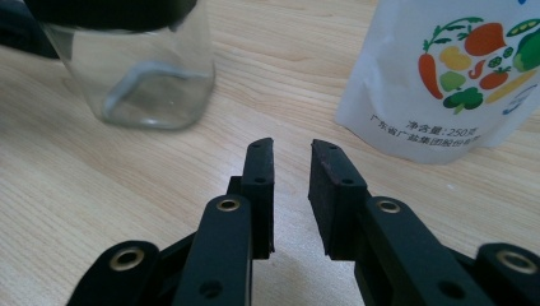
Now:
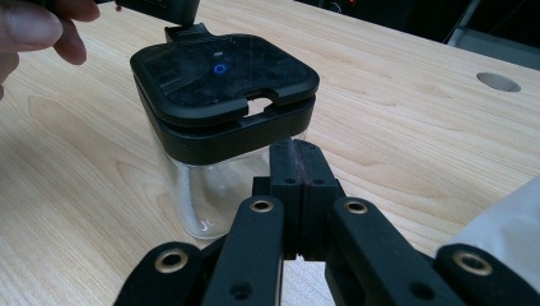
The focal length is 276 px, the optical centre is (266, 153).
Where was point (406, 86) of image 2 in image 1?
[345, 0]
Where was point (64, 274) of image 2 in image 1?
[18, 156]
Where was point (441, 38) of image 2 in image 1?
out of view
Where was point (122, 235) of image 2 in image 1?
[70, 126]
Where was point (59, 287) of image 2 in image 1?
[14, 164]
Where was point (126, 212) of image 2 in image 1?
[73, 111]
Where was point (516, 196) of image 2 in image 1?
[376, 20]
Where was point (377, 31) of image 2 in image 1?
out of view
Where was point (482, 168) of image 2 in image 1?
hidden
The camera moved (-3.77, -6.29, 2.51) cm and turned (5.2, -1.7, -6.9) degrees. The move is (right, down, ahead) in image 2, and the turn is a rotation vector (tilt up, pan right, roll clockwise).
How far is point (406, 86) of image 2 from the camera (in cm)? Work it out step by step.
Same point in image 1: (345, 0)
Lens distortion: small
Corrected for the turn = (345, 0) rotated by (-5.2, 1.7, 6.9) degrees = (366, 40)
Disparity in y = 40 − 86 = -46 px
Pixels from centre = 40 − 153 = -113 px
Depth = (focal length × move down − pixels from centre × move ahead) ÷ disparity = (276 × (-6.29) − (-113) × 2.51) ÷ (-46) = (-1736.04 − (-283.63)) ÷ (-46) = -1452.41 ÷ (-46) = 31.6 cm
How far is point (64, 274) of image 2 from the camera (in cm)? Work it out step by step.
Same point in image 1: (18, 156)
Lens distortion: small
Corrected for the turn = (18, 156) rotated by (-5.2, 1.7, 6.9) degrees = (32, 152)
Disparity in y = 152 − 274 = -122 px
Pixels from centre = 152 − 153 = -1 px
Depth = (focal length × move down − pixels from centre × move ahead) ÷ disparity = (276 × (-6.29) − (-1) × 2.51) ÷ (-122) = (-1736.04 − (-2.51)) ÷ (-122) = -1733.53 ÷ (-122) = 14.2 cm
